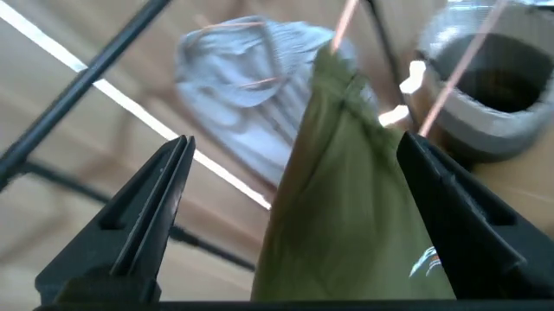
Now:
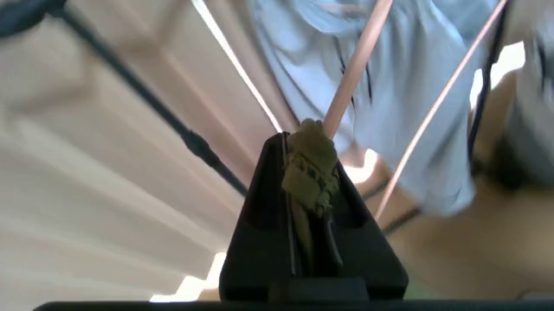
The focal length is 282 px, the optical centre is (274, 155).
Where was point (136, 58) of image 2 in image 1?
[100, 175]
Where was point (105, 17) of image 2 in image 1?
[64, 152]
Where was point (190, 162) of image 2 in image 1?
[177, 250]
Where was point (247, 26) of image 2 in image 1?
[188, 117]
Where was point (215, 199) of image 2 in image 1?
[214, 276]
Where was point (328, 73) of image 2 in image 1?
[268, 131]
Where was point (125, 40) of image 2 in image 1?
[86, 164]
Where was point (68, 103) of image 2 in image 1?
[47, 236]
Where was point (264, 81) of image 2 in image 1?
[219, 155]
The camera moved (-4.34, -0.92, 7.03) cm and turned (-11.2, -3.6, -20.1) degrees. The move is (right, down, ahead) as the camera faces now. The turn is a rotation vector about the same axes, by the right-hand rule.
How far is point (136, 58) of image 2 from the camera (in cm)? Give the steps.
In image 1: (100, 175)
Lens distortion: small
Corrected for the turn = (100, 175) rotated by (11.2, 3.6, 20.1) degrees = (132, 63)
Shift in y = 63 − 58 = 5 px, too small to triangulate
Depth ≈ 56.1 cm
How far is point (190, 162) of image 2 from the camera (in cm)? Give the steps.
In image 1: (177, 250)
Lens distortion: small
Corrected for the turn = (177, 250) rotated by (11.2, 3.6, 20.1) degrees = (183, 158)
Shift in x = 183 − 190 = -7 px, too small to triangulate
Depth ≈ 84.1 cm
